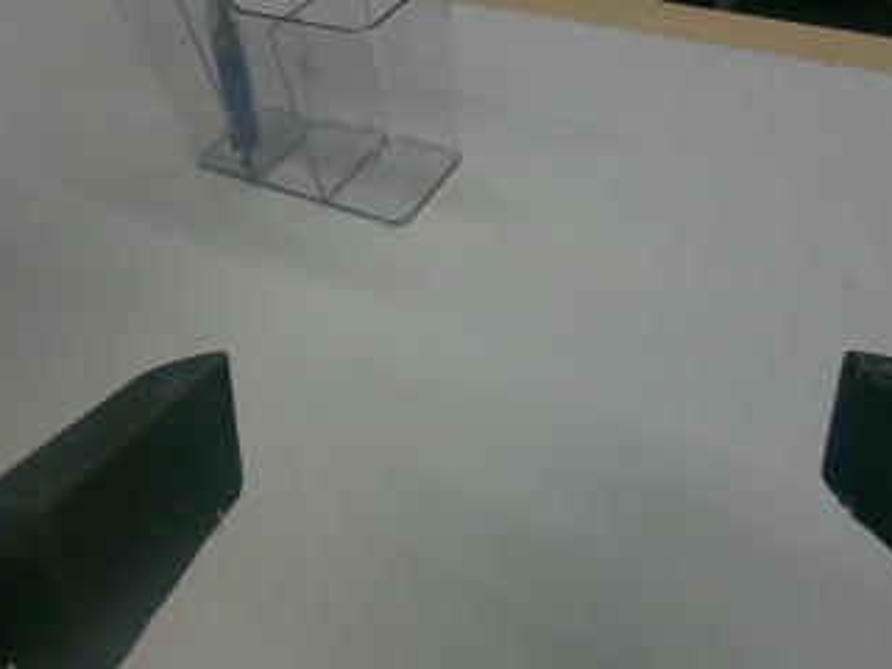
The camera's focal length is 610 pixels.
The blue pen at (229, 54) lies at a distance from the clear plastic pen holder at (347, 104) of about 5.3 centimeters.
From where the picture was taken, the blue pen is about 23.2 centimeters away.
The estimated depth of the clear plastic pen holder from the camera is 22.3 centimeters.
